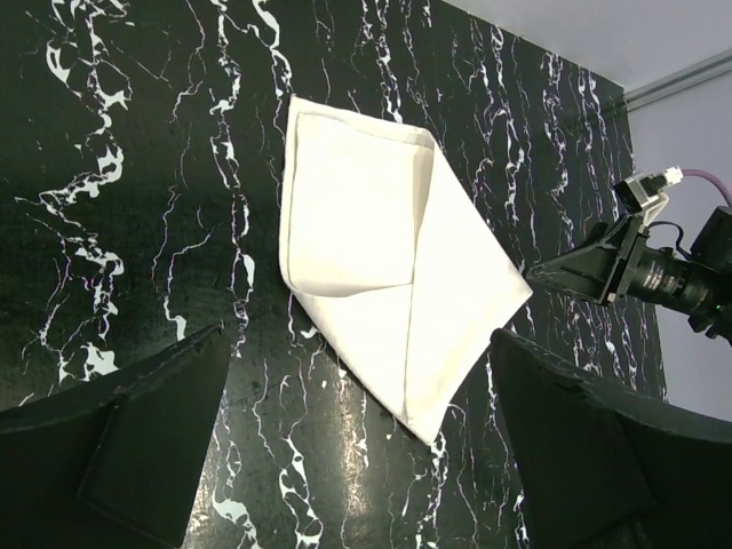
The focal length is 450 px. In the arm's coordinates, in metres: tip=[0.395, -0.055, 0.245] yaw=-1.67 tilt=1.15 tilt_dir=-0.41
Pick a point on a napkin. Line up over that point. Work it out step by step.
Napkin: at (392, 262)
Going straight down, the gripper lands at: (187, 349)
Gap right in the image ≈ 0.193 m
Gap up in the image ≈ 0.094 m
Image right, in the arm's axes = (cos(yaw), sin(yaw)) = (cos(-1.67), sin(-1.67)) = (-0.099, -0.995)
Image up, in the arm's axes = (-sin(yaw), cos(yaw)) = (0.995, -0.099)
Move = gap right × image right + gap up × image up = 0.193 × (-0.099, -0.995) + 0.094 × (0.995, -0.099) = (0.074, -0.201) m
Target = tip + move = (0.395, -0.055) + (0.074, -0.201) = (0.469, -0.256) m
Distance to move = √(0.074² + (-0.201)²) = 0.214 m
Lined up before the move (within 0.02 m)? 0.214 ≥ 0.02, so no
